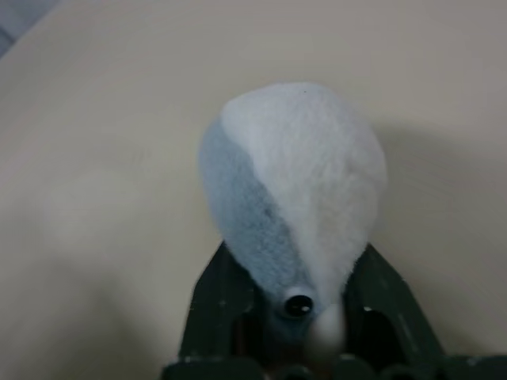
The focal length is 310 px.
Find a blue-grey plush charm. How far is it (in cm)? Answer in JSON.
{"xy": [293, 165], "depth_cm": 6.4}
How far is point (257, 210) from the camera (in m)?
0.064
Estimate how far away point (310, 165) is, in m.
0.064
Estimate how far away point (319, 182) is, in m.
0.064
